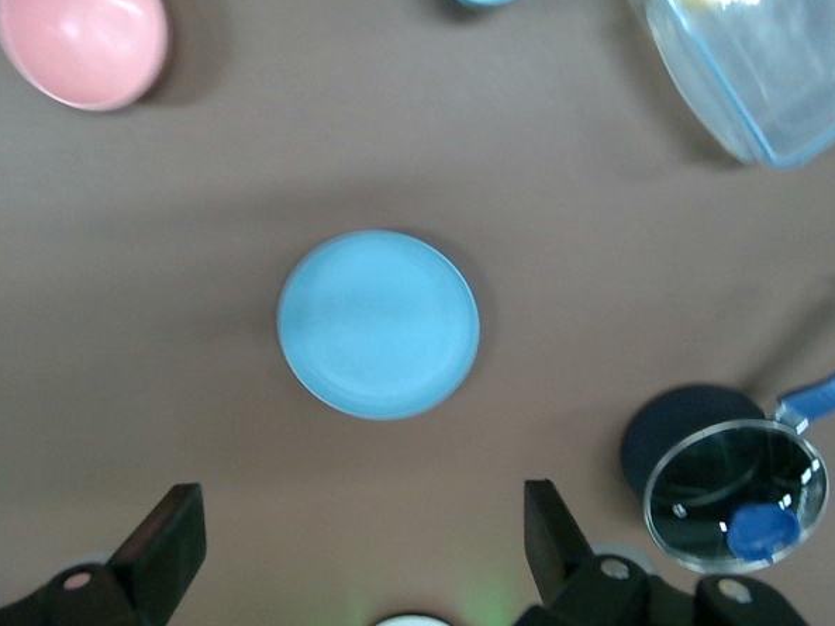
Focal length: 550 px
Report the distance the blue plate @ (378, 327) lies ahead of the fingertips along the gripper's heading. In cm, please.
40.7
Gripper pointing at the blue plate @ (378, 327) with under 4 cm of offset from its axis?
yes
